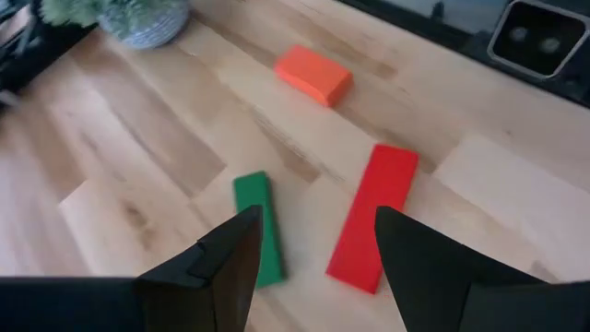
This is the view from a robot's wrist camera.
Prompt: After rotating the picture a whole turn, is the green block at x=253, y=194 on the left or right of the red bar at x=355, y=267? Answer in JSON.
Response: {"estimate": "left"}

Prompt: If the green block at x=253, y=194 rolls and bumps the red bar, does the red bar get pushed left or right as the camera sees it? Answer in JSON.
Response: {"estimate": "right"}

